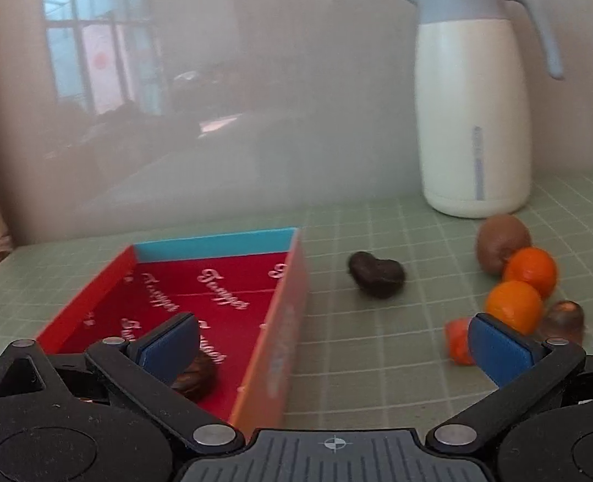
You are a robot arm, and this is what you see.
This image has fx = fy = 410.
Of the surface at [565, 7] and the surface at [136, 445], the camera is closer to the surface at [136, 445].
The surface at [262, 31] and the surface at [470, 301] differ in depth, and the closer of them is the surface at [470, 301].
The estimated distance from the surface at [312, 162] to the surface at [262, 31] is 18.4 cm.
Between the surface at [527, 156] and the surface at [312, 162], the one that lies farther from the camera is the surface at [312, 162].
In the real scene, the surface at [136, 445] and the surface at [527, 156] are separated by 44.3 cm, point to point.
